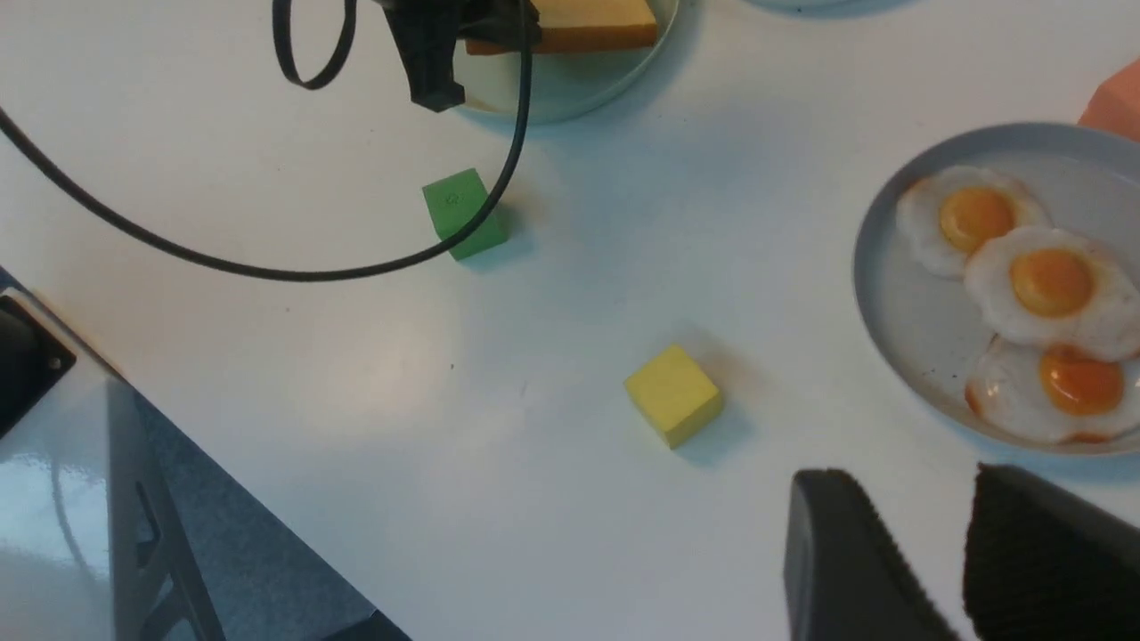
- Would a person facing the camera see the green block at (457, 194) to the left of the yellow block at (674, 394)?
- no
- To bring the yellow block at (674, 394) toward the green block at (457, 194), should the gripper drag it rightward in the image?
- no
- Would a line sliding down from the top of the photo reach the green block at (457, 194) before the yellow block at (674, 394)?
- yes
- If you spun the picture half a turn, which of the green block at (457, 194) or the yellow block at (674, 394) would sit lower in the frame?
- the green block
